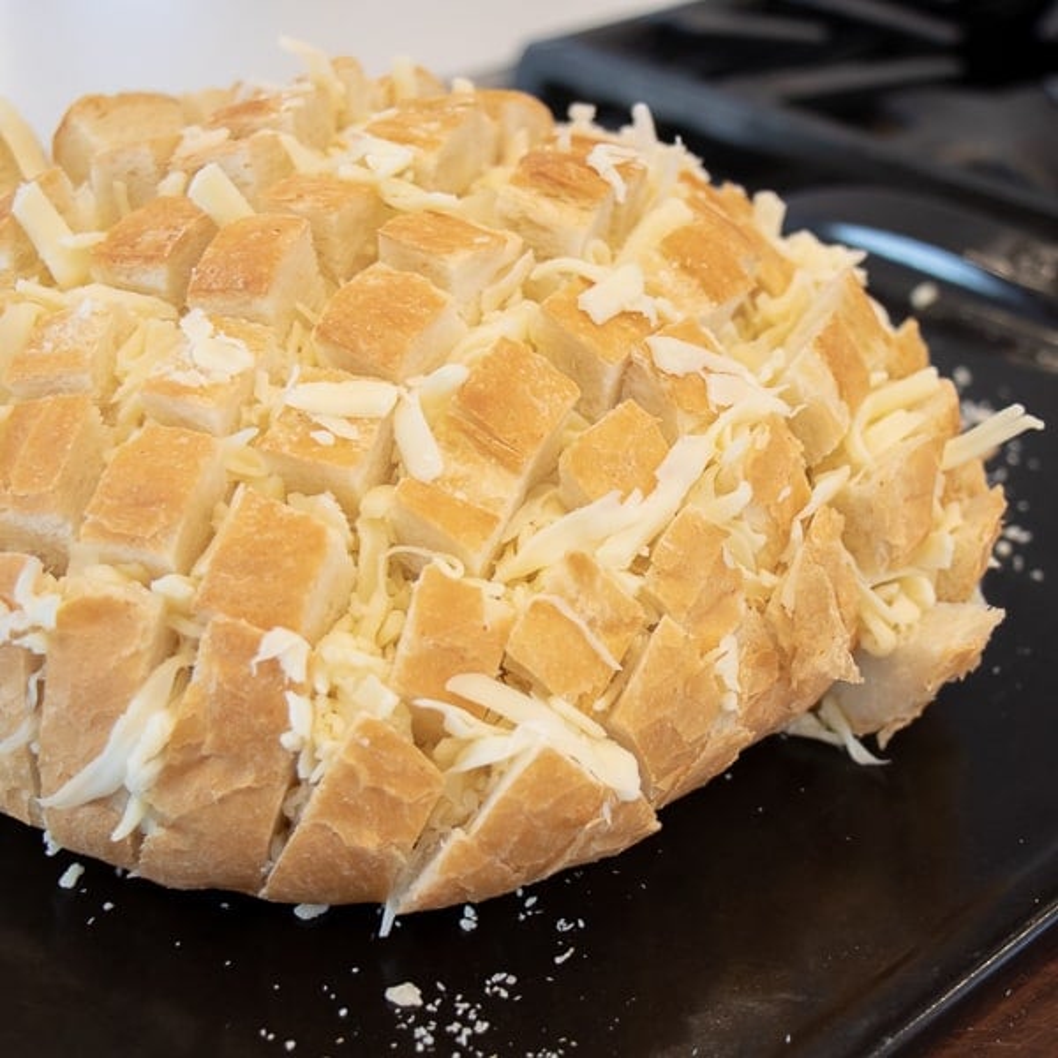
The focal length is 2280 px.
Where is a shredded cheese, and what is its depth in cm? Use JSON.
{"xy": [552, 730], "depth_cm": 44.7}
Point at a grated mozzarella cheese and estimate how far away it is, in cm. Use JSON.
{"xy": [50, 235], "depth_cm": 49.4}
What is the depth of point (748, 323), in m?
0.531
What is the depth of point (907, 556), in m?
0.507
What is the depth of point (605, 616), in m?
0.457
